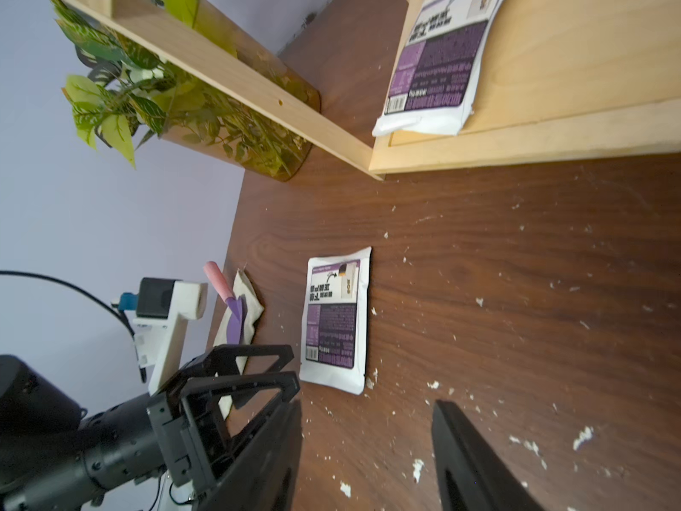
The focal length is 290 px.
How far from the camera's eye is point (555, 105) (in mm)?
156

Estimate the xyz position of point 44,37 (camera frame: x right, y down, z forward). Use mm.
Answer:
(-466, -320, 473)

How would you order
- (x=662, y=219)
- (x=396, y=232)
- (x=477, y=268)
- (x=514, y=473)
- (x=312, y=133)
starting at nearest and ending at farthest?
1. (x=662, y=219)
2. (x=514, y=473)
3. (x=477, y=268)
4. (x=312, y=133)
5. (x=396, y=232)

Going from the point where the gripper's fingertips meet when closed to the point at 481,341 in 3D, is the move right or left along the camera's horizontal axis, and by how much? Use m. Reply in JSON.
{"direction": "right", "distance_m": 0.088}

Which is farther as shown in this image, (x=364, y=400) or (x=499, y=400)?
(x=364, y=400)

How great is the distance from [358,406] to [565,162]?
0.749ft

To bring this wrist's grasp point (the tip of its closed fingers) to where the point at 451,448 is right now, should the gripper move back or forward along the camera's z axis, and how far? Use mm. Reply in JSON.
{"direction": "back", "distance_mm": 20}

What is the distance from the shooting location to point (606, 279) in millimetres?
140

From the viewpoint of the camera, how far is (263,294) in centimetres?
44.9

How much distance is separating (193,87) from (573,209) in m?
0.385

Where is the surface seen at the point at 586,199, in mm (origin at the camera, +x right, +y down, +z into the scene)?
(137, -29, 154)

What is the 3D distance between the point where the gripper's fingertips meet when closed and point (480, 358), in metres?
0.122

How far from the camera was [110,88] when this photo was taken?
34.1 cm

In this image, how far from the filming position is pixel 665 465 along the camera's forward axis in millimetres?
114

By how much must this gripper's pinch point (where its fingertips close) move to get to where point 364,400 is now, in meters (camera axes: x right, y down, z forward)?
(0.017, 0.067, 0.153)

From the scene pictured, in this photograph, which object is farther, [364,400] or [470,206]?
[364,400]

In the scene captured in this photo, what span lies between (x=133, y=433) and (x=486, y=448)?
0.874 feet

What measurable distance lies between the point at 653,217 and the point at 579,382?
8.3cm

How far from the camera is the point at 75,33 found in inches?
12.19

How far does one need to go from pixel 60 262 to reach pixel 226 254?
26.3 centimetres

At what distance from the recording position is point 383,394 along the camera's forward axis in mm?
233

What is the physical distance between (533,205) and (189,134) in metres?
0.375

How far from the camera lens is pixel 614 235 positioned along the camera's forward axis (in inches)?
5.56

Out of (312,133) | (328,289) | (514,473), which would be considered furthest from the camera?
(328,289)

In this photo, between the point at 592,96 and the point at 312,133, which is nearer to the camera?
the point at 592,96

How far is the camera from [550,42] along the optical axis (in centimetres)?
16.5

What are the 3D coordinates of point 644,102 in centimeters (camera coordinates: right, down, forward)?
(14.0, -6.6, 12.6)
